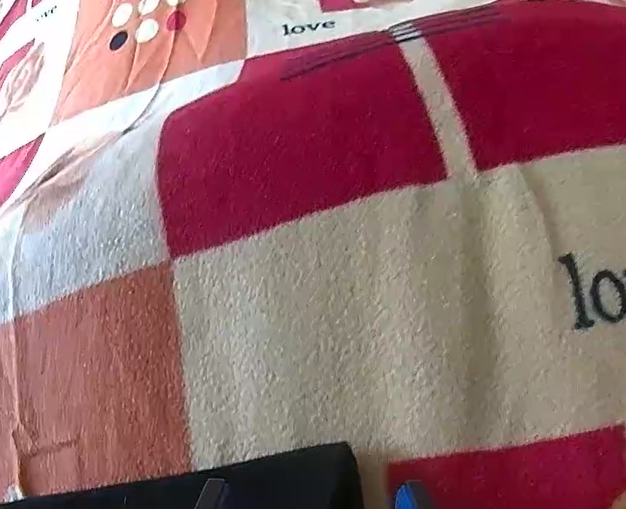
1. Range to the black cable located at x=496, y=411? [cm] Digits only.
no black cable in view
2. Give a pixel on the blanket, and its distance along the optical axis in cm.
x=379, y=295, 16.1cm
